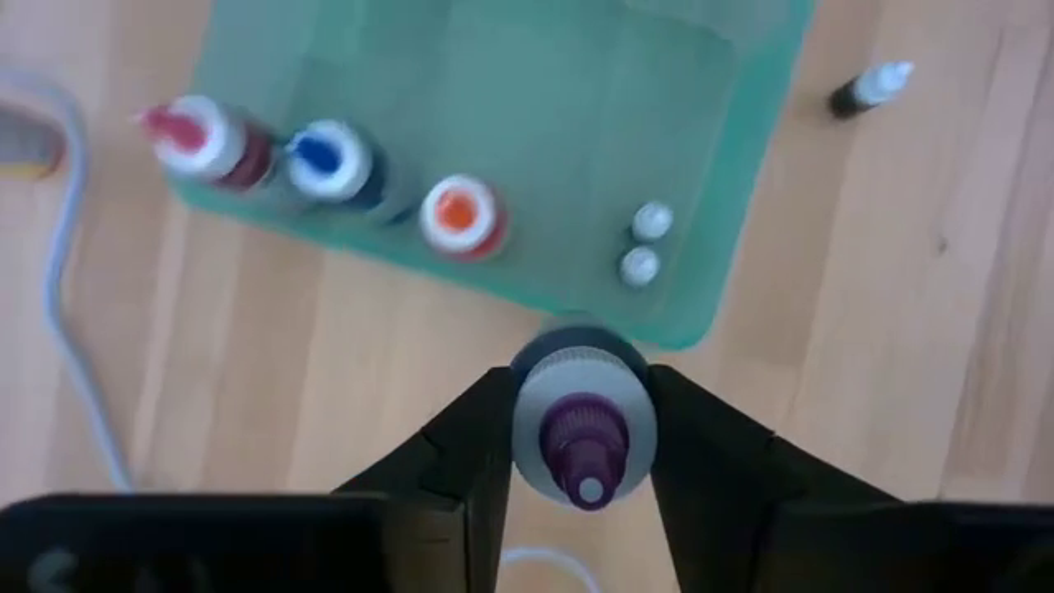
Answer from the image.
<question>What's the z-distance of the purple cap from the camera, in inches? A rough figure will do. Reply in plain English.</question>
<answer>The purple cap sits about 3 inches away.</answer>
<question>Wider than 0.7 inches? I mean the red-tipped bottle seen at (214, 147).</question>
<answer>Yes</answer>
